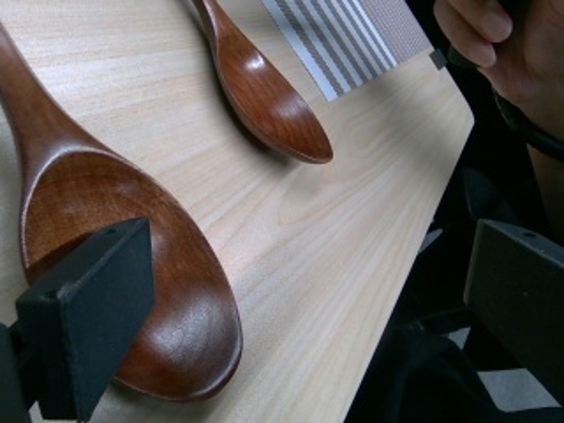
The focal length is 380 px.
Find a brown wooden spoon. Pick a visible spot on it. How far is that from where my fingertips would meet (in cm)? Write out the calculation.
Where the fingertips would meet: pixel (309, 237), depth ≈ 11.4 cm
Brown wooden spoon: pixel (89, 191), depth ≈ 8.6 cm
Forward = object depth - fingertip depth = 8.6 - 11.4 = -2.8 cm
Right of the fingertips ≈ -5.2 cm
Down from the fingertips ≈ -1.2 cm
Straight-line distance = sqrt(forward^2 + right^2 + down^2) = sqrt((-2.8)^2 + (-5.2)^2 + (-1.2)^2) = 6.0 cm
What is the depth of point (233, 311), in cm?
10.2
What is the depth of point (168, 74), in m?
0.141
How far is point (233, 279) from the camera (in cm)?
12.5
